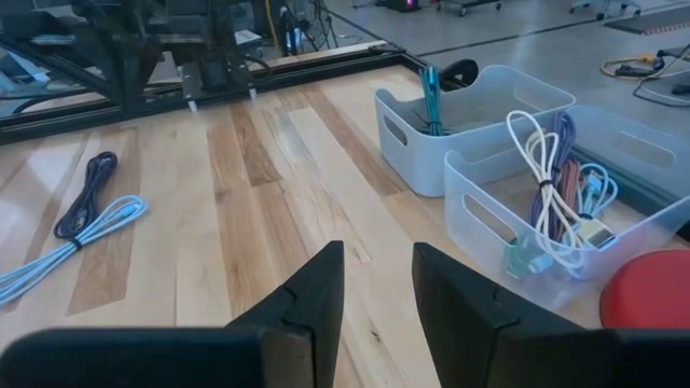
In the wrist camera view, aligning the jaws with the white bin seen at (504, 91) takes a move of 7.6 inches right and 1.0 inches up.
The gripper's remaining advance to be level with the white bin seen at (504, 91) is 15.1 inches.
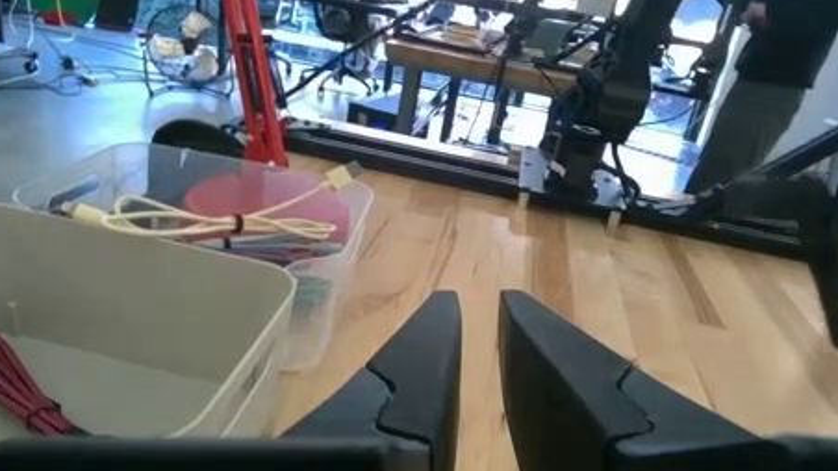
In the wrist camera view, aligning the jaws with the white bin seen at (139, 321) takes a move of 6.7 inches left and 4.4 inches down.
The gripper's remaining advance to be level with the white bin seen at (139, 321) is 7.7 inches.
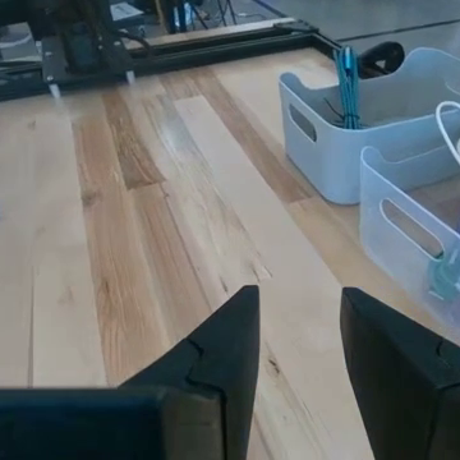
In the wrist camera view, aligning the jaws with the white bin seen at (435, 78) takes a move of 6.9 inches right and 2.2 inches up.
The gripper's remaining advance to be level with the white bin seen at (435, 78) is 15.2 inches.
